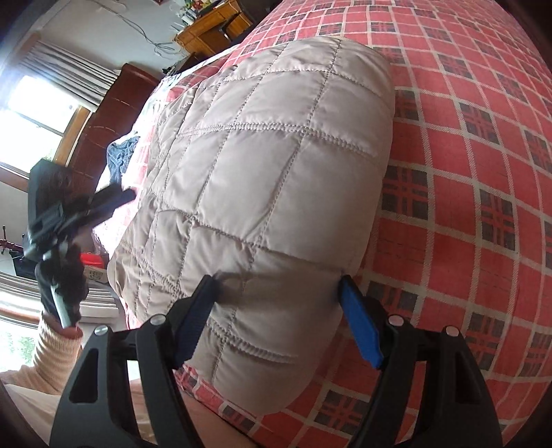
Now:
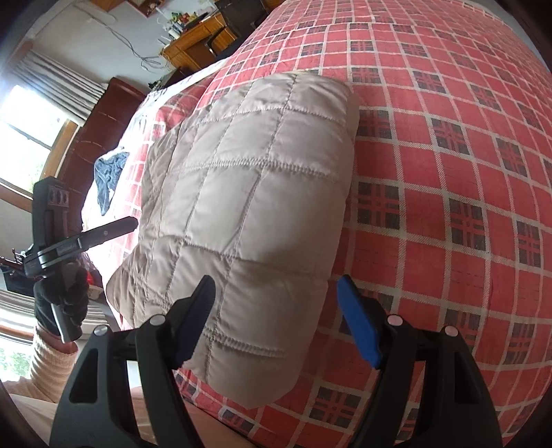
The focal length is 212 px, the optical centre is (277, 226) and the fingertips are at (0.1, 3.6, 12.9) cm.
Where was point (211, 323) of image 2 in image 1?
[224, 323]
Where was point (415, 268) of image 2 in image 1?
[442, 264]
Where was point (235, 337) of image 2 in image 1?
[251, 341]
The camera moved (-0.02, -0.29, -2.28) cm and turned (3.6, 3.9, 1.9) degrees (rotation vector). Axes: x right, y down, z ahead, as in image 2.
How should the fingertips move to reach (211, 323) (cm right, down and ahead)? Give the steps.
In image 1: (224, 323)
Lens distortion: too large to triangulate
Depth ≈ 13.3 cm
Right of the camera ≈ -4.6 cm
Down from the camera ≈ 6.9 cm
Offset = (right, down, depth) − fingertips = (-4.6, 6.9, 13.3) − (0.1, 3.6, 12.9) = (-4.7, 3.3, 0.4) cm
Is that point where the fingertips would close? no
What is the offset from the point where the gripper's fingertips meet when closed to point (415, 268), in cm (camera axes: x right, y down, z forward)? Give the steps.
In image 1: (442, 264)
Lens distortion: too large to triangulate
Depth ≈ 15.6 cm
Right of the camera ≈ 12.2 cm
Down from the camera ≈ 3.7 cm
Offset = (right, down, depth) − fingertips = (12.2, 3.7, 15.6) − (0.1, 3.6, 12.9) = (12.1, 0.1, 2.7) cm
Is that point where the fingertips would close? no
